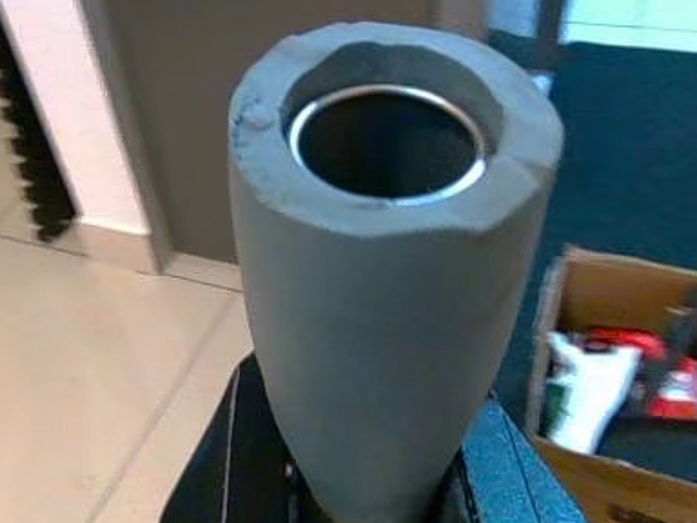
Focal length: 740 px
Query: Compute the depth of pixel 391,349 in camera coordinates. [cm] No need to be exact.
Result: approx. 6 cm
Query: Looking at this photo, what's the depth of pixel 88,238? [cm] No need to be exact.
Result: approx. 122 cm
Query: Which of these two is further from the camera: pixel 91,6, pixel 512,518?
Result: pixel 91,6
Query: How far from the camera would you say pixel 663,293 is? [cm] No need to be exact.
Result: approx. 94 cm
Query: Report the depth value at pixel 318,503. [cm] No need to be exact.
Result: approx. 8 cm
